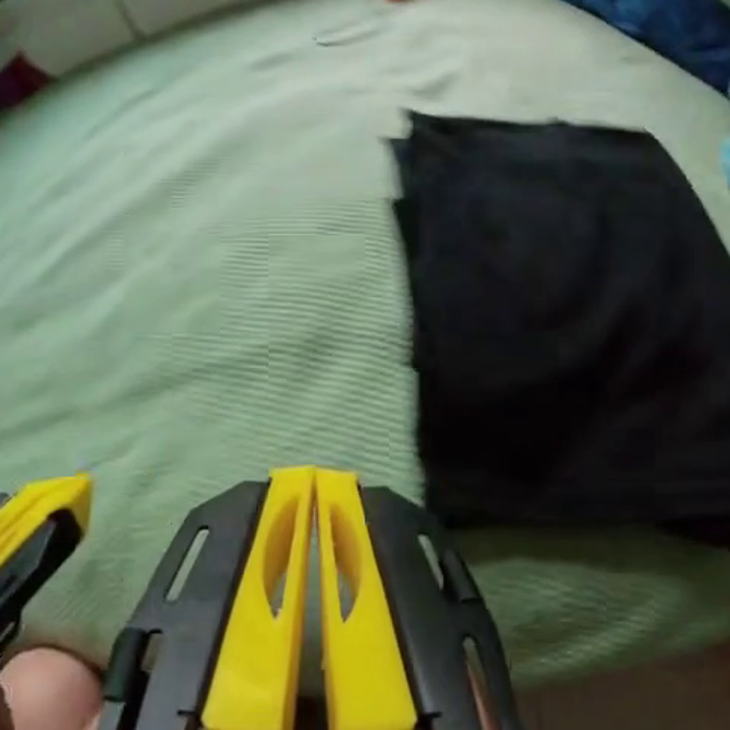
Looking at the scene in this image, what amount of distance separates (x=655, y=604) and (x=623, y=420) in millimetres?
130

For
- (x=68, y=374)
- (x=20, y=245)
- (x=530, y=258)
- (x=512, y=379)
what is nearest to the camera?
(x=512, y=379)

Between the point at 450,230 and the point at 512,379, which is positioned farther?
the point at 450,230

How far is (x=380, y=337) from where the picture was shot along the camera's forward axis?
0.321 meters

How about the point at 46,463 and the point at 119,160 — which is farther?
the point at 119,160

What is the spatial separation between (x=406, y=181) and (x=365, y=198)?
1.98 inches

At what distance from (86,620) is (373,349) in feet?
1.048

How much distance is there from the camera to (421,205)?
1.145ft

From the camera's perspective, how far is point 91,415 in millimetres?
342

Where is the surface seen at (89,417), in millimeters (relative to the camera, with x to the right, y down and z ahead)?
(-257, 36, 341)

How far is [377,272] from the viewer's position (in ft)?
1.153

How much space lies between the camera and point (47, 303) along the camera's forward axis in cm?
42.5

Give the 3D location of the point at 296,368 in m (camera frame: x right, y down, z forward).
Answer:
(-0.051, 0.002, 0.317)

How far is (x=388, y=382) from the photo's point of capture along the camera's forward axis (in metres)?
0.302

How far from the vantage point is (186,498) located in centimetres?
27.9

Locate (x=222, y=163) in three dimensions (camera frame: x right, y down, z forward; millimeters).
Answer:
(-167, -259, 491)

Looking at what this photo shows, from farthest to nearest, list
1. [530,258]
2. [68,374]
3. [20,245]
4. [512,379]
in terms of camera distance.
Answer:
[20,245] → [68,374] → [530,258] → [512,379]

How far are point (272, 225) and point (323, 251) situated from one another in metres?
0.072

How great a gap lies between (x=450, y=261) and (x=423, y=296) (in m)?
0.039

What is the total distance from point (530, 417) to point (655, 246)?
0.197 m

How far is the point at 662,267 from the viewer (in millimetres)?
295

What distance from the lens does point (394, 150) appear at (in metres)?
0.404
